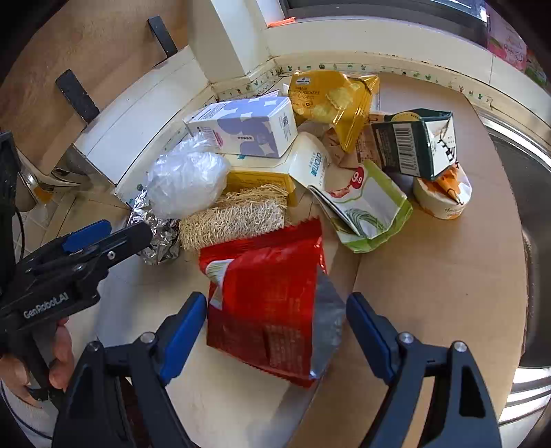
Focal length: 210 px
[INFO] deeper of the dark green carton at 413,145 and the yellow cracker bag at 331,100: the yellow cracker bag
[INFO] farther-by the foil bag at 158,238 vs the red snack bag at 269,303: 7 cm
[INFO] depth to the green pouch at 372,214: 14 cm
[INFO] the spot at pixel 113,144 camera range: 21 cm
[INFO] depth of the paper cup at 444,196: 11 cm
